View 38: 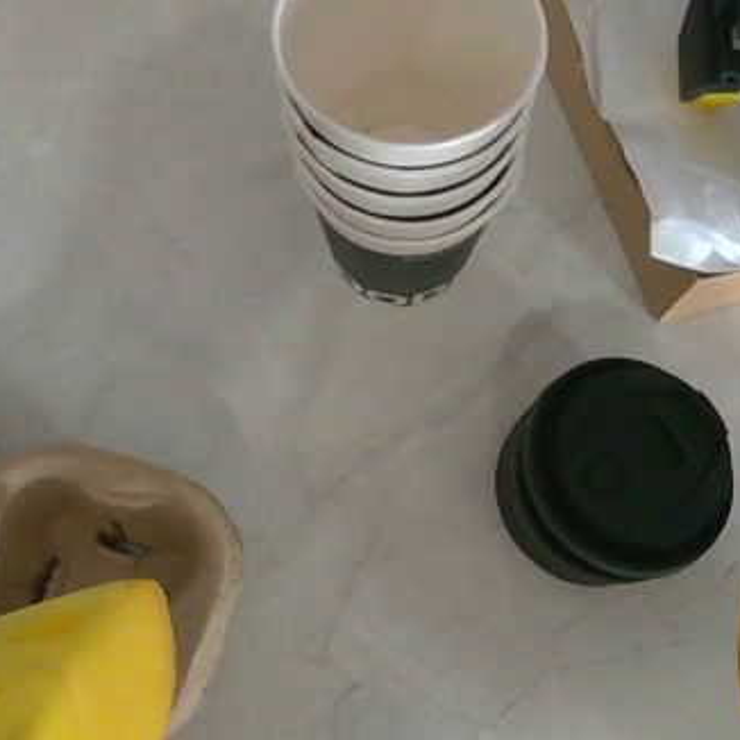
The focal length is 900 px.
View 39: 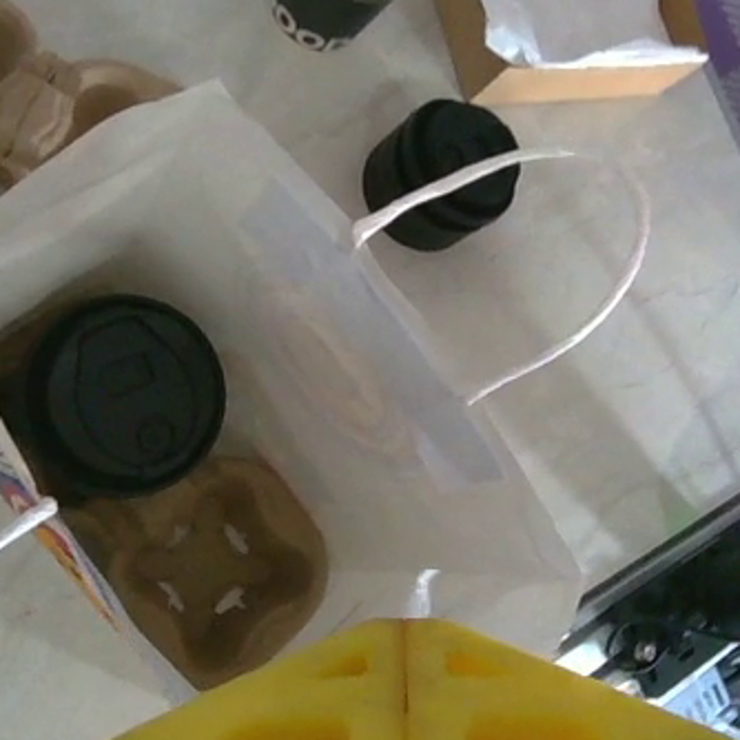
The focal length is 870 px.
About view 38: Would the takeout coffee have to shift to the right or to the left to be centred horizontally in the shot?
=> left
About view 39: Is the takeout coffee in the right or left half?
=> left
